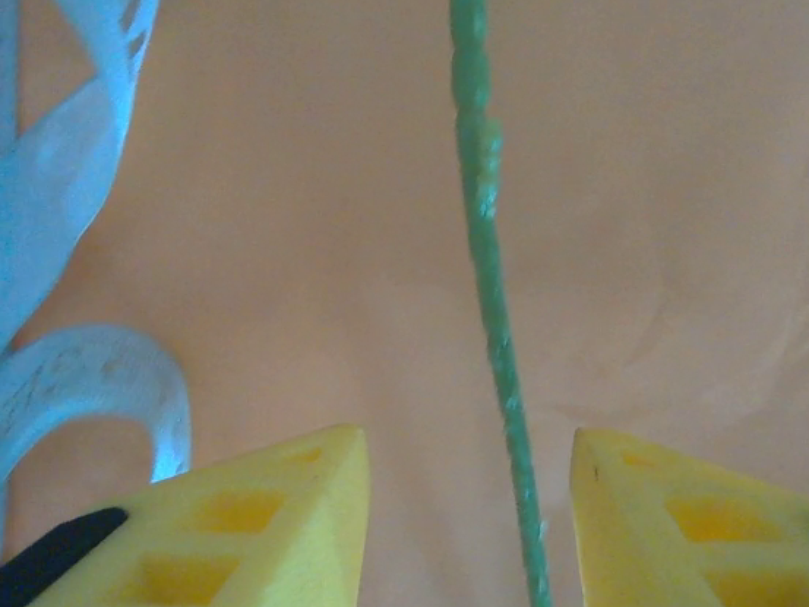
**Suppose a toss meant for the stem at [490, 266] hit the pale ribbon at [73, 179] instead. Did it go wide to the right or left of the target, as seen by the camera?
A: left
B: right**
A

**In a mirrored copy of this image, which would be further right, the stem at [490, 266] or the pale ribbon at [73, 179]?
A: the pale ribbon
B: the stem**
A

